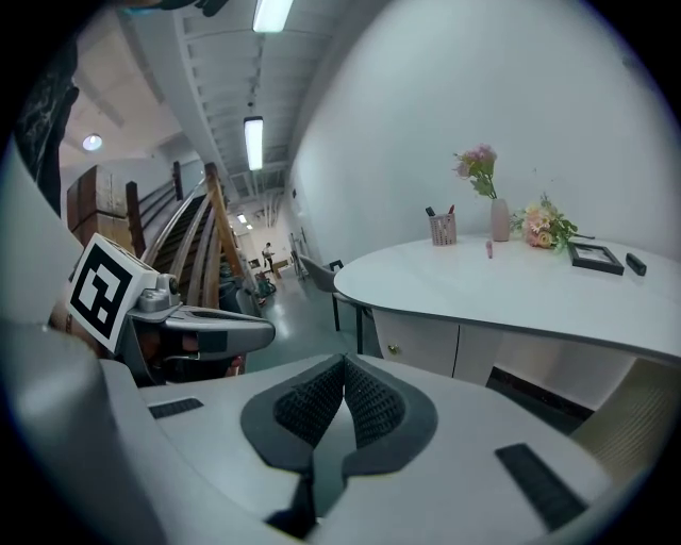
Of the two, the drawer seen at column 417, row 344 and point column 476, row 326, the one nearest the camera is point column 476, row 326.
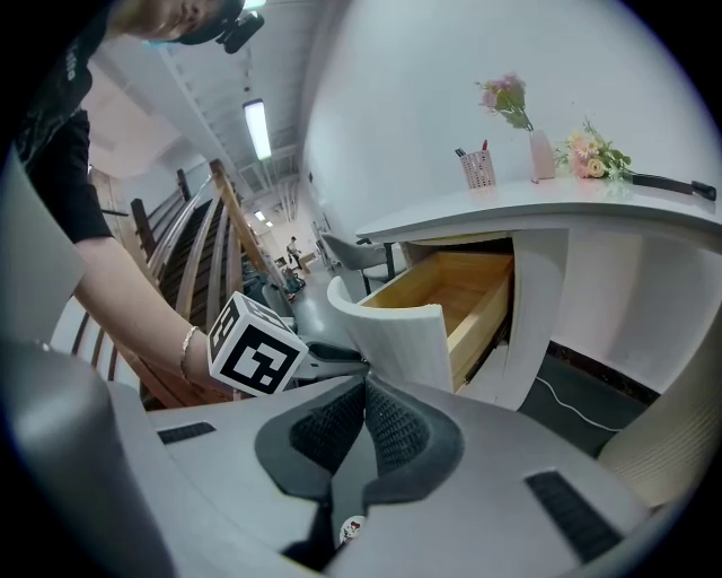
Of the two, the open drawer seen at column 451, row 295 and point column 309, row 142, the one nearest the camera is the open drawer seen at column 451, row 295.
